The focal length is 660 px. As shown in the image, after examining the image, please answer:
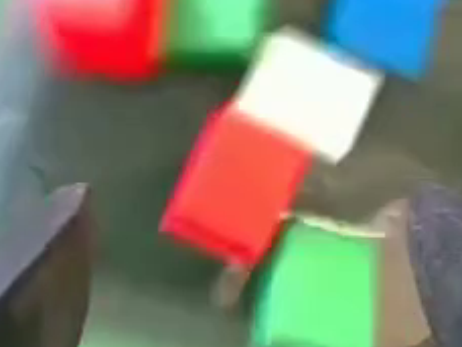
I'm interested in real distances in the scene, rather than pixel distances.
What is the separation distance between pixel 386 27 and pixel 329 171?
1.98 inches

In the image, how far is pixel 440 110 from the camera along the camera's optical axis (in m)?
0.228

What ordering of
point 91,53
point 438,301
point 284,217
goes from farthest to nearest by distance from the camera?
point 284,217 > point 91,53 > point 438,301

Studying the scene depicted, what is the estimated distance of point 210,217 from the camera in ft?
0.639

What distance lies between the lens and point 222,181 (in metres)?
0.196

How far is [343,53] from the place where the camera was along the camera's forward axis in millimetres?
207

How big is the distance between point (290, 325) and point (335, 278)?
2.1 cm

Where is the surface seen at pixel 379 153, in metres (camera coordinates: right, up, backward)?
(0.050, 0.007, -0.225)

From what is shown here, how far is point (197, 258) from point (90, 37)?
78 millimetres

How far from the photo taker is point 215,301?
21.6 centimetres

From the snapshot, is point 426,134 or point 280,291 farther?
point 426,134

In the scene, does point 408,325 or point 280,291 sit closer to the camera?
point 280,291

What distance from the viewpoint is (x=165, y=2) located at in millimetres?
194

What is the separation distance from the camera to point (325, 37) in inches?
8.42

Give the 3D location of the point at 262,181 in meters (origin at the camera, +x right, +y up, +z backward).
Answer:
(0.009, -0.002, -0.197)

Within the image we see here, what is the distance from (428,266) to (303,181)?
0.118 metres

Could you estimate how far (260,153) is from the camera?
0.197 metres
